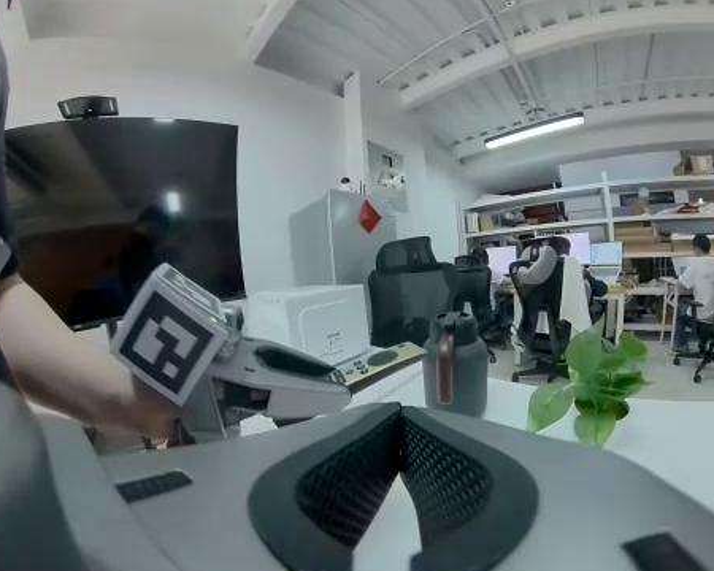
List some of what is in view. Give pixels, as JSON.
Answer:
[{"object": "remote", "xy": [380, 356]}]

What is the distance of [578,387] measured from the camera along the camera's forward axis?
0.25m

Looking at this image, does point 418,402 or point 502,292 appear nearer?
point 418,402

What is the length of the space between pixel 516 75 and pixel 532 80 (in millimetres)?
233

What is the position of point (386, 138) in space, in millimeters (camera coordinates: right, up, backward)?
(228, 1350, -1989)

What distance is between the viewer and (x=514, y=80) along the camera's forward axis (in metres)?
1.60

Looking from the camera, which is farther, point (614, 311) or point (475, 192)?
point (475, 192)

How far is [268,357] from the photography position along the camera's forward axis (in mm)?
247

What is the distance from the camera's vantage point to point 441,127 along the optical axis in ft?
8.76

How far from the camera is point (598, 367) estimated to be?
0.661 feet

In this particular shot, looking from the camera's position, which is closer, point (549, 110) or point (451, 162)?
point (549, 110)

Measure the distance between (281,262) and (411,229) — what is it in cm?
123.0

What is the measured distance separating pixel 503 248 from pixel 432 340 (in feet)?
8.63

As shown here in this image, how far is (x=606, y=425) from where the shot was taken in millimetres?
183

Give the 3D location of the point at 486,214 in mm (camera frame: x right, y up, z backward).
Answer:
(1787, 1014, -2962)

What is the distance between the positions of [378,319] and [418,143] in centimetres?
201.1

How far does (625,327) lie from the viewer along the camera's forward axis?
63.80 inches

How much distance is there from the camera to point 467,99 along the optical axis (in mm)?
2047
